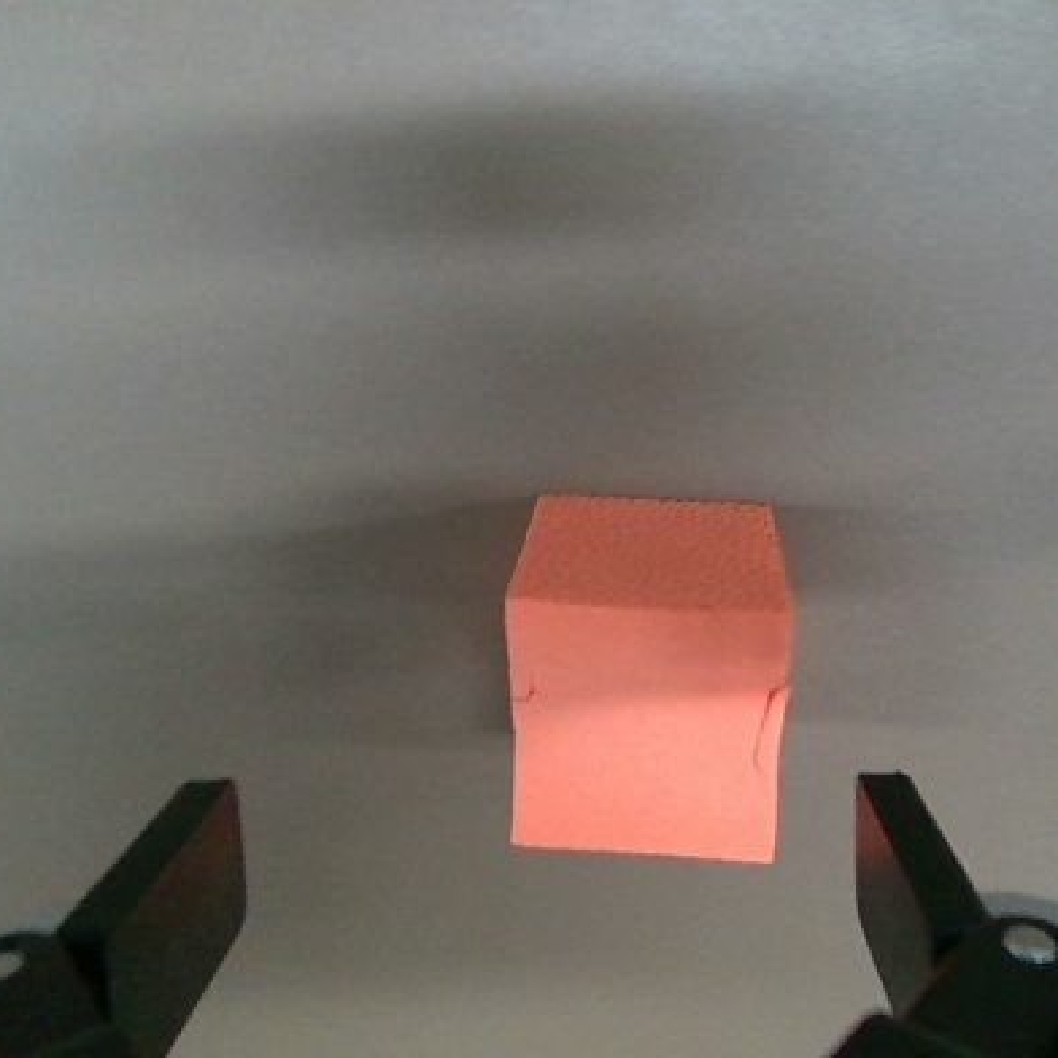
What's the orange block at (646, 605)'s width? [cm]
I'd say 6.1 cm.
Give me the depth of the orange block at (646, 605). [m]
About 0.226 m from the camera.
